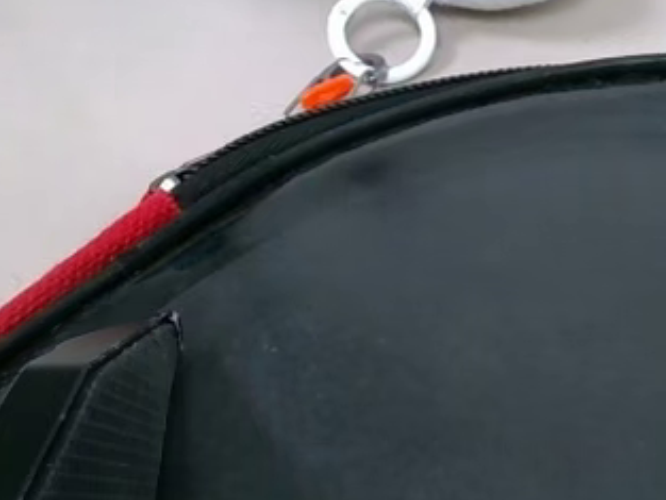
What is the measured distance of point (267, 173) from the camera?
0.12 meters

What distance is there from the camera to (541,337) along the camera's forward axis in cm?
10.6

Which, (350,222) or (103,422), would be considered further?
(350,222)

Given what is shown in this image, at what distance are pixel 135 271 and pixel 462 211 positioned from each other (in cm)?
4.5

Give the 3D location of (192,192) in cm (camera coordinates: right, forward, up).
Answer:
(-1.9, 11.5, 0.8)

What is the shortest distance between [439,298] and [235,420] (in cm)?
3.0

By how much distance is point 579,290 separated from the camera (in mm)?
109

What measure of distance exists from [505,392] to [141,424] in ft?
0.14

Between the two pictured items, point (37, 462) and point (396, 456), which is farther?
point (396, 456)

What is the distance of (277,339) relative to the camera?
0.11 meters

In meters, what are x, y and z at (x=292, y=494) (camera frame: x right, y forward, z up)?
(-0.004, 0.094, -0.028)

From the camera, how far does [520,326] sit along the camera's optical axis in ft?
0.35

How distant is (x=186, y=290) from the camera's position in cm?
10.9

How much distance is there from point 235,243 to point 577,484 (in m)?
0.05

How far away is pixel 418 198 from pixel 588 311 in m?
0.03

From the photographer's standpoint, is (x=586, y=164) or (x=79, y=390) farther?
(x=586, y=164)

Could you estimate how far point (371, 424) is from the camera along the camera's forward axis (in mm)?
99

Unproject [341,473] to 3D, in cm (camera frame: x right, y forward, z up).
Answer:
(0.1, 9.6, -2.6)

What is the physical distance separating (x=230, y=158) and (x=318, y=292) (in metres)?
0.02

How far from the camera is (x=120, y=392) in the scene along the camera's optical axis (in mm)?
81

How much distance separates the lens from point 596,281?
0.362ft
